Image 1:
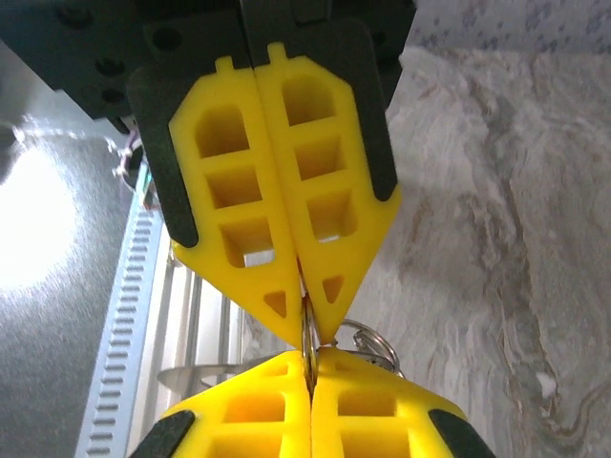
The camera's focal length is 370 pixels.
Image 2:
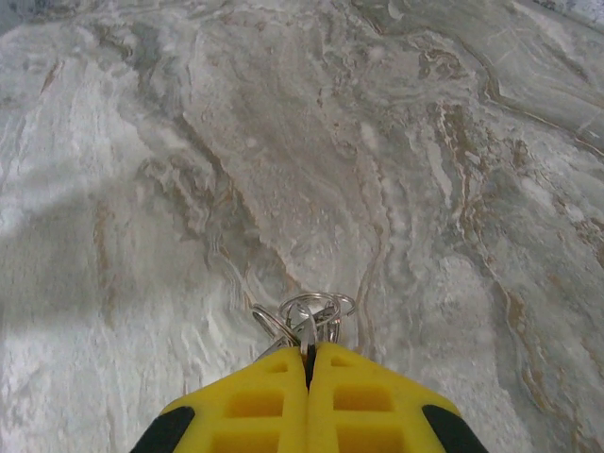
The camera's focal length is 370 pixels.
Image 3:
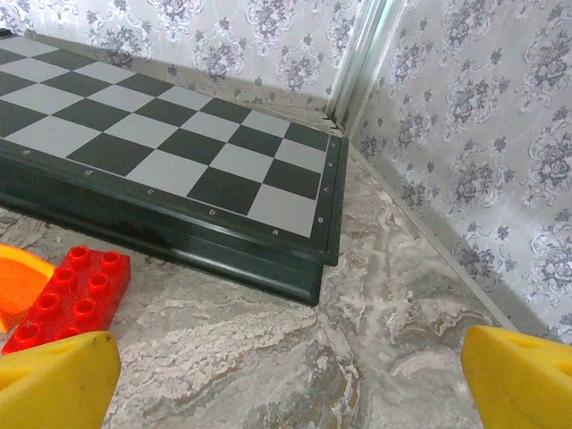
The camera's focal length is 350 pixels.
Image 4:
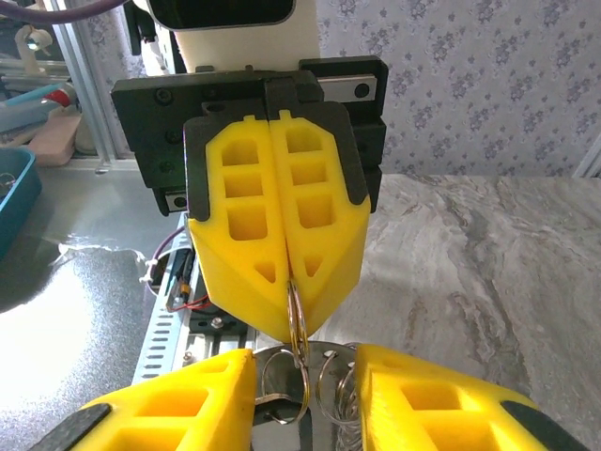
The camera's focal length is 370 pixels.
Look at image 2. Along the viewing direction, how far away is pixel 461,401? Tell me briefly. Roughly 0.256 meters.
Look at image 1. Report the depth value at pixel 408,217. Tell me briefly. I'd say 0.441 meters.
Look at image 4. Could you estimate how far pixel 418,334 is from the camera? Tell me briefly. The depth is 0.452 meters.
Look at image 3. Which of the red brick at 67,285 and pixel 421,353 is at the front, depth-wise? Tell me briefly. The red brick at 67,285, I think.
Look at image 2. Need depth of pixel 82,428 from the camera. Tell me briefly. Maybe 0.267 meters.
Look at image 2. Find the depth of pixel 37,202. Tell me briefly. The depth is 0.351 meters.
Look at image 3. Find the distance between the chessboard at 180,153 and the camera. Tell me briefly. About 0.250 meters.
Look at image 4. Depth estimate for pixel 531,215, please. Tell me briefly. Looks like 0.650 meters.
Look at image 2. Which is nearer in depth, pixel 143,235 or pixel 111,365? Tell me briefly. Pixel 111,365 sits closer.
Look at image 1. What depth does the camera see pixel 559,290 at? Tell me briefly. Looks like 0.406 meters.
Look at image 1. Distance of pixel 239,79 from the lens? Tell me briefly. I'd say 0.076 meters.
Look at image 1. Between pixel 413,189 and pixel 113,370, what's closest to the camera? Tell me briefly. That's pixel 113,370.
